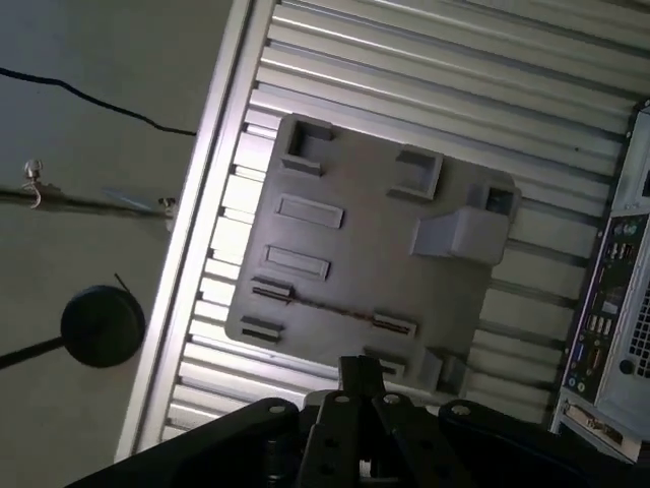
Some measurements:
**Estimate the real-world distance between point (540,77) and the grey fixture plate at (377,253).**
roughly 21.8 cm

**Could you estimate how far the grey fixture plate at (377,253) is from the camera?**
roughly 35.6 cm

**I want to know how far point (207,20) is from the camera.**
roughly 115.4 cm

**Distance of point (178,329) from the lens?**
roughly 36.3 cm

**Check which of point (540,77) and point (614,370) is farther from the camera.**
point (540,77)

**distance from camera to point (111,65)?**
roughly 115.4 cm

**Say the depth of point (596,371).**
roughly 31.7 cm

